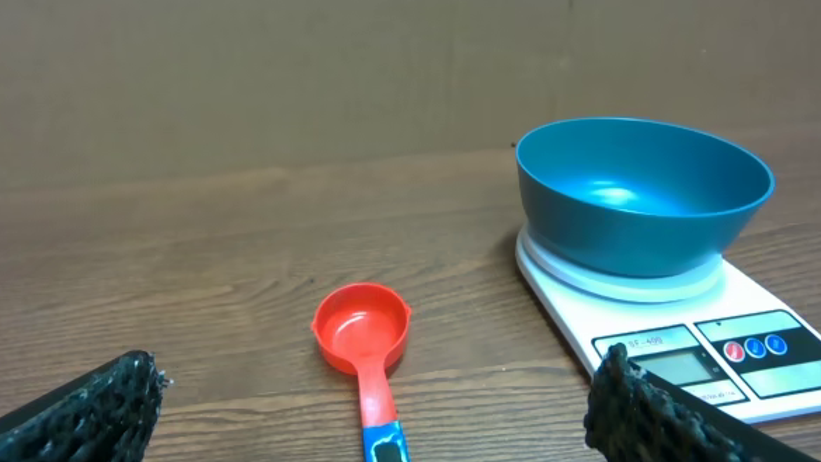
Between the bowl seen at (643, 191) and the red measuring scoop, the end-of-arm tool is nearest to the red measuring scoop.
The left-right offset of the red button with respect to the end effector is 221 millimetres to the right.
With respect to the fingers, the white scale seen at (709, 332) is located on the right.
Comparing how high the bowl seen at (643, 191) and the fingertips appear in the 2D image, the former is higher.
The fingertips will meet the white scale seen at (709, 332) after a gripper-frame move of 214 millimetres to the right, 126 millimetres down and 161 millimetres forward.
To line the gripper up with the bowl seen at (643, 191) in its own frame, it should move 232 millimetres to the right and 85 millimetres down.
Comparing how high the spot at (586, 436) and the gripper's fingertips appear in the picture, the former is lower.
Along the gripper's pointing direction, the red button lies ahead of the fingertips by 145 millimetres.
